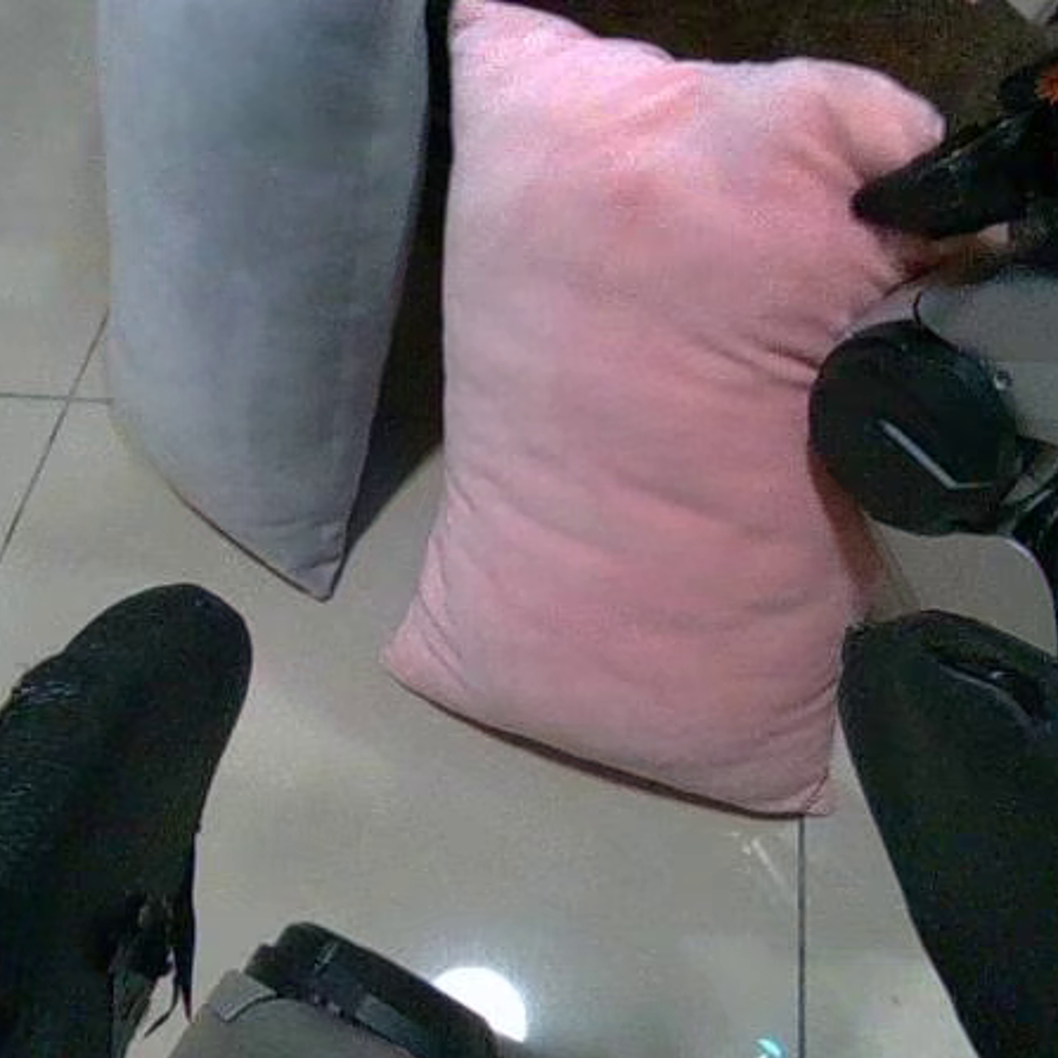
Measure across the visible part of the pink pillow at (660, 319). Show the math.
Actual span ≈ 37.2 cm
Endpoints: (596, 760), (699, 62)
Span in the image = √((699 - 596)² + (760 - 62)²) = 706 px
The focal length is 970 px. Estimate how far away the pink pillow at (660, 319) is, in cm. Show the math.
Depth = focal length · actual span / span in the image = 970 · 37.2 / 706 = 51.1 cm
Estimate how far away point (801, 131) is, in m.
0.381
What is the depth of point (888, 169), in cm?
36.7
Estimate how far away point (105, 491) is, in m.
0.736
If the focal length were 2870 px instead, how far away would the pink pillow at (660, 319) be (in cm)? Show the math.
Depth = focal length · actual span / span in the image = 2870 · 37.2 / 706 = 151.2 cm
